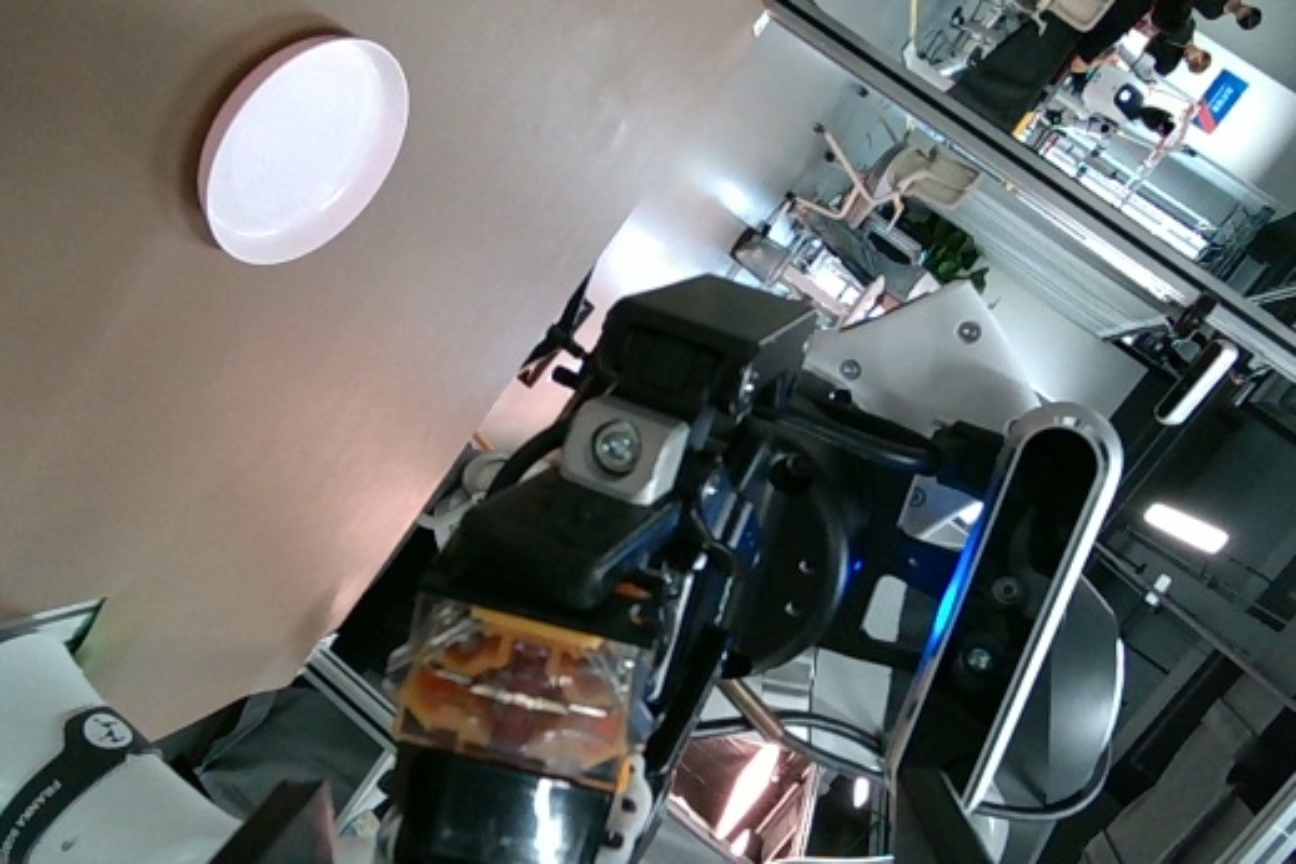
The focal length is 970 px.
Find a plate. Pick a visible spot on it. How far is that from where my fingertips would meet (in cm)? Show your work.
Where the fingertips would meet: pixel (618, 796), depth: about 16.4 cm
Plate: pixel (303, 143), depth: about 69.9 cm
Ahead = object depth - fingertip depth = 69.9 - 16.4 = 53.5 cm
Right of the fingertips: about -26.2 cm
Down from the fingertips: about -27.0 cm
Total distance = sqrt(ahead^2 + right^2 + down^2) = sqrt(53.5^2 + (-26.2)^2 + (-27.0)^2) = 65.4 cm
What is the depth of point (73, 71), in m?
0.52
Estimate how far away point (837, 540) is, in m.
0.24
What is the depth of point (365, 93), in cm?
72.0
